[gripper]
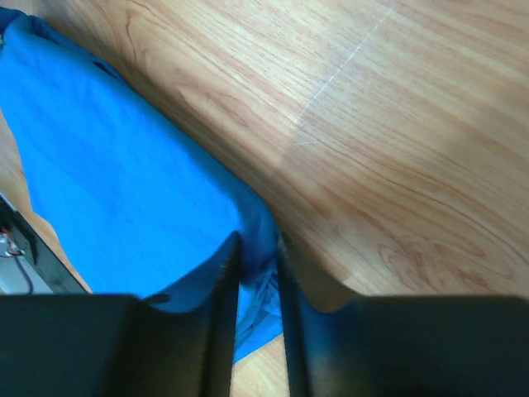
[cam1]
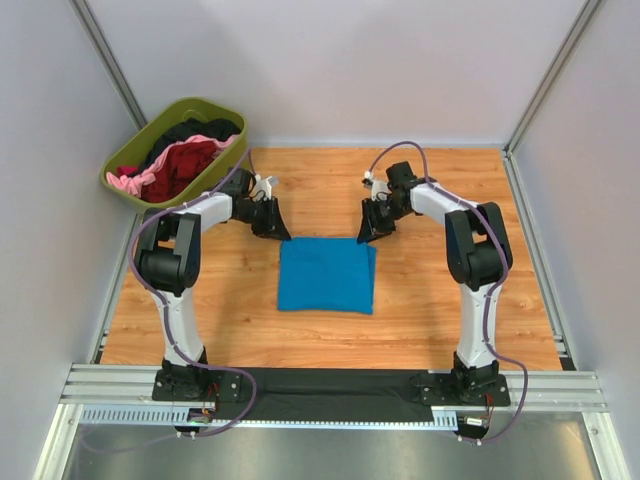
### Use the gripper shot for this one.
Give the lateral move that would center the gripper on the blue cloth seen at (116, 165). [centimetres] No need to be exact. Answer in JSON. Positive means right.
{"right_cm": -8}

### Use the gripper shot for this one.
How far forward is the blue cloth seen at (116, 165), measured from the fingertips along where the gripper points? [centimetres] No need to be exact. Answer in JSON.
{"result_cm": 5}

